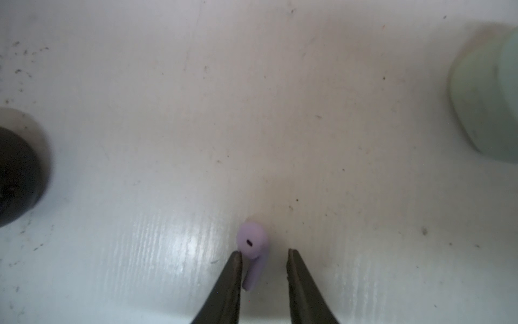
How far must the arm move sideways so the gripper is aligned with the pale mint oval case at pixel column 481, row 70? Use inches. right: 3.8
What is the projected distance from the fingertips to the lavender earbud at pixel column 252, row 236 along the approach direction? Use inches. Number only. 0.3
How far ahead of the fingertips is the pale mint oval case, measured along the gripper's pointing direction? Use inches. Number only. 1.0
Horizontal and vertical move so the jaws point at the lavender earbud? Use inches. left: 0.2, up: 0.3
